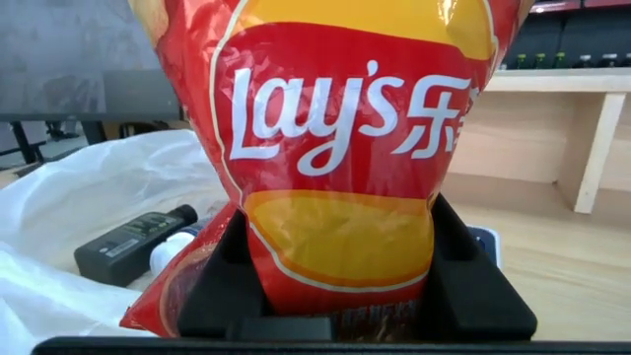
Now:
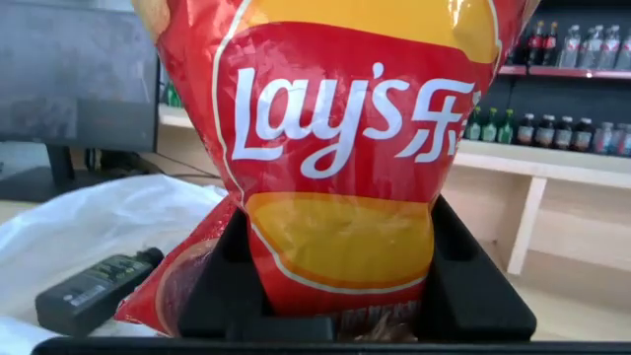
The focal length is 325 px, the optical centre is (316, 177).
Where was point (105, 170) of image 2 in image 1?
hidden
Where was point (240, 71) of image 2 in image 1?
moved
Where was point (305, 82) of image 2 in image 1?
moved
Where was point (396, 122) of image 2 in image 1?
moved
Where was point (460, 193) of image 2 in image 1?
[513, 128]
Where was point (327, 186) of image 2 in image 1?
moved
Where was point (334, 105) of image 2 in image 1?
moved
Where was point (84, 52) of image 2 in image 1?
[104, 23]
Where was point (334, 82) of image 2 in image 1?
moved
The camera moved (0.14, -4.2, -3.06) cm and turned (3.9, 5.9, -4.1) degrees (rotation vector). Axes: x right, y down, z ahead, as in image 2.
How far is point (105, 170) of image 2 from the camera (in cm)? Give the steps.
Same point in image 1: hidden, so can't triangulate
Depth: about 78.8 cm
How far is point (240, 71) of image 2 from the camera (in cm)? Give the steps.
Same point in image 1: it moved, so can't triangulate
Depth: about 6.2 cm
